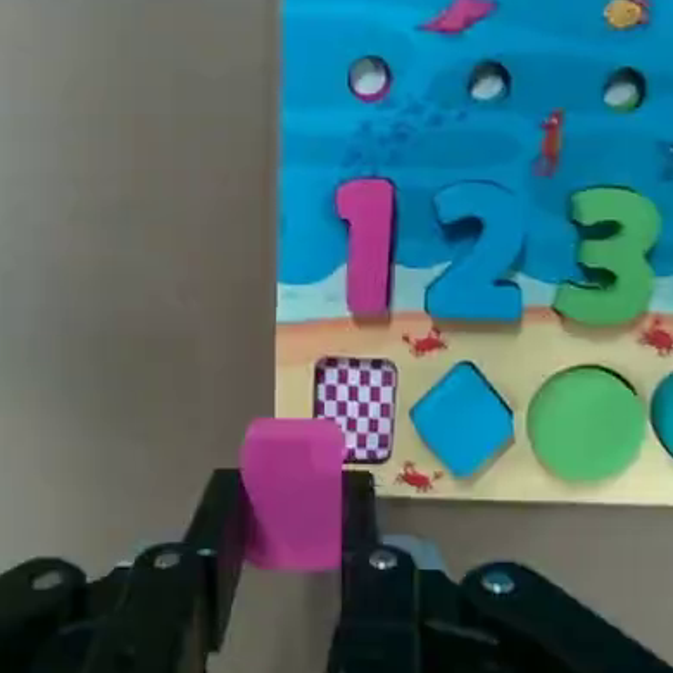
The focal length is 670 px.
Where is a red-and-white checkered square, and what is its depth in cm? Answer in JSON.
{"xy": [356, 387], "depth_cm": 18.7}
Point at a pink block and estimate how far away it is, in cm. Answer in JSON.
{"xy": [290, 459], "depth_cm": 14.1}
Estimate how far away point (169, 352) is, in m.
0.204
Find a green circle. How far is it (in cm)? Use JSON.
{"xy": [587, 418], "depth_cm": 18.7}
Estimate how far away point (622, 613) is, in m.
0.218
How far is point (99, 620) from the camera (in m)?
0.091
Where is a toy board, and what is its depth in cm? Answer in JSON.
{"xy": [578, 106], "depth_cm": 17.0}
